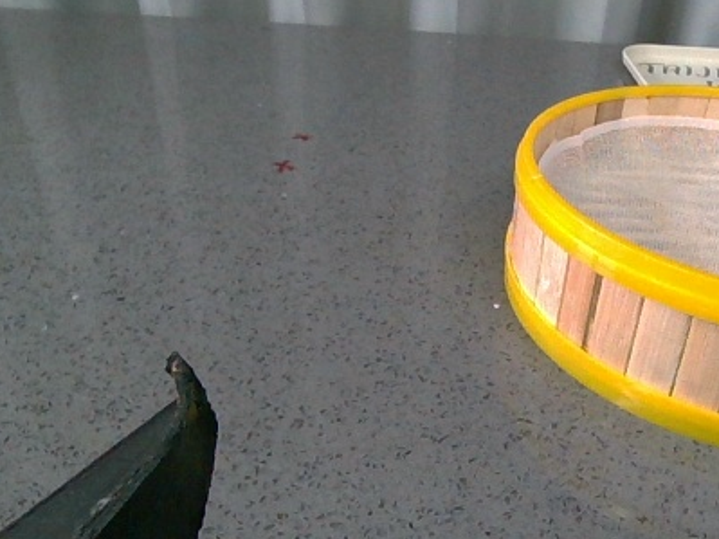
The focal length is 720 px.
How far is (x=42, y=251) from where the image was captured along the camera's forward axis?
0.38 metres

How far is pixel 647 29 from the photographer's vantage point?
70.7 cm

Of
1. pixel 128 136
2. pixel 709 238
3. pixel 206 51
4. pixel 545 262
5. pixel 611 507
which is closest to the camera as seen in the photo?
pixel 611 507

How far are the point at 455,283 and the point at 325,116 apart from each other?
234 millimetres

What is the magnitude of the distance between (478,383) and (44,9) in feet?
2.38

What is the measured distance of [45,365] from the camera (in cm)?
30.1

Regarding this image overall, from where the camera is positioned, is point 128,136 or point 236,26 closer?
point 128,136

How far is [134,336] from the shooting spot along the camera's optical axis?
0.32 metres

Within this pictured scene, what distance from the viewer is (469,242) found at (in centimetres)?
37.5

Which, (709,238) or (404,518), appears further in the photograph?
(709,238)

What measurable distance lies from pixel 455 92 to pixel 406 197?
202 mm

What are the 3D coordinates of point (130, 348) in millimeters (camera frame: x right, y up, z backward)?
(-93, -32, -308)

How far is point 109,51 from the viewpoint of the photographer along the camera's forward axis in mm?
676

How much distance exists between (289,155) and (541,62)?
12.47 inches

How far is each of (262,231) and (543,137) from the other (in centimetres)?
15.3

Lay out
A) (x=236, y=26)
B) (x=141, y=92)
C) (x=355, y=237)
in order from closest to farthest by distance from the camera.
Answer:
1. (x=355, y=237)
2. (x=141, y=92)
3. (x=236, y=26)

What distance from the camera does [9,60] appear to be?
0.65 meters

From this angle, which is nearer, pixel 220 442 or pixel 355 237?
pixel 220 442

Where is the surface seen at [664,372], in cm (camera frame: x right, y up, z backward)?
(11.0, -3.7, -25.0)

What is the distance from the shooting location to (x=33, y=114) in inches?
21.13

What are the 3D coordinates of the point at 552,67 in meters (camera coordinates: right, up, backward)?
(0.179, 0.187, -0.650)

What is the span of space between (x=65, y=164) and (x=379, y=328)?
25.5 centimetres

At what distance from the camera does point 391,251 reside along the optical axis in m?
0.37
